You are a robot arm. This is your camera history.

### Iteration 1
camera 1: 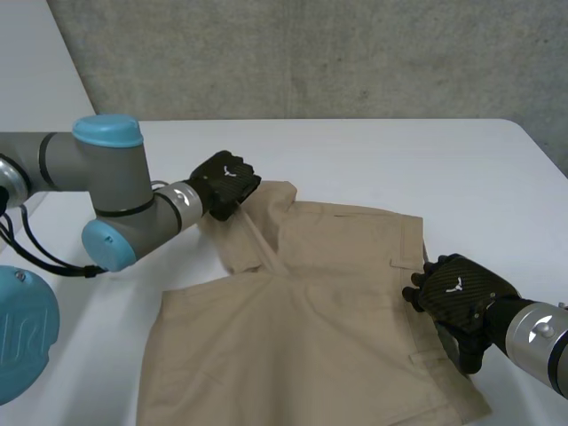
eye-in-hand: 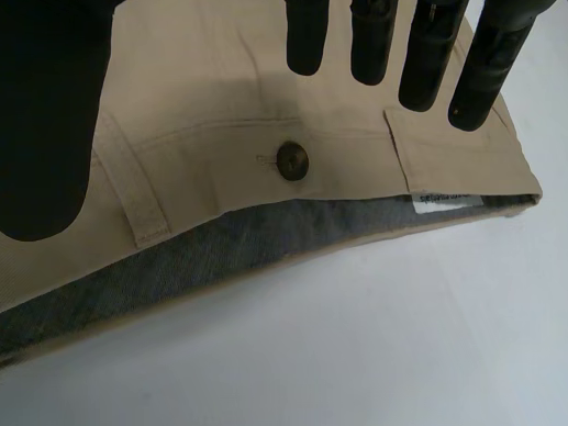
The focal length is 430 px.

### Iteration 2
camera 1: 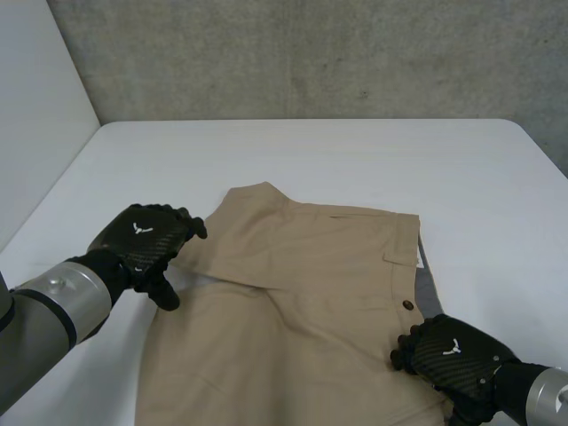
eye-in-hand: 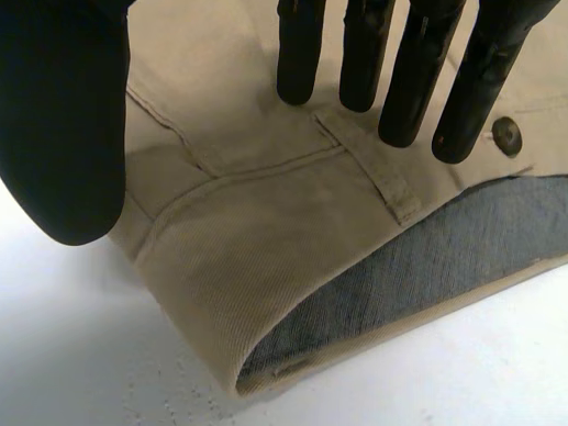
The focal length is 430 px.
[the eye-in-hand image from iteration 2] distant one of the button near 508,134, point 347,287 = The button near 508,134.
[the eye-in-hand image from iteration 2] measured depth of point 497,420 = 5.3 in.
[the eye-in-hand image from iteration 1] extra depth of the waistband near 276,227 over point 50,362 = 2.3 in.
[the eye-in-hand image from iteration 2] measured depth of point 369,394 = 5.0 in.
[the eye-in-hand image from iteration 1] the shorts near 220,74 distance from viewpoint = 8.1 in.
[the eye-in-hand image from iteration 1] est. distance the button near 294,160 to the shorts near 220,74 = 2.1 in.
